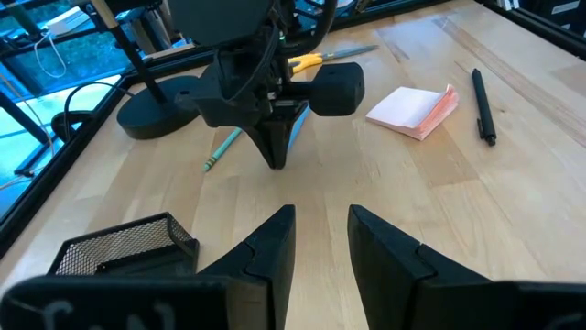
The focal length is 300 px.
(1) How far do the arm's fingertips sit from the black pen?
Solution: 27.5 cm
